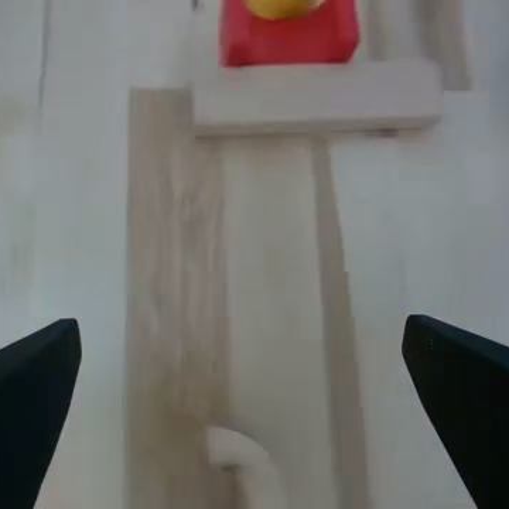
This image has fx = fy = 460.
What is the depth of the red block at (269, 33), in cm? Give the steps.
True span ≈ 6.3 cm
Edges: (221, 33), (358, 33)
Apparent span = 358 - 221 = 137 px
Distance from the camera = focal length × true span / apparent span = 460 × 6.3 / 137 = 21.2 cm
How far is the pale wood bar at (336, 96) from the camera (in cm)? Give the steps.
True span ≈ 12.3 cm
Edges: (192, 105), (443, 91)
Apparent span = √((443 - 192)² + (105 - 91)²) = 251 px
Distance from the camera = focal length × true span / apparent span = 460 × 12.3 / 251 = 22.5 cm
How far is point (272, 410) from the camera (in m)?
0.20
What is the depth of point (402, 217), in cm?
22.3
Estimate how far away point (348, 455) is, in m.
0.20
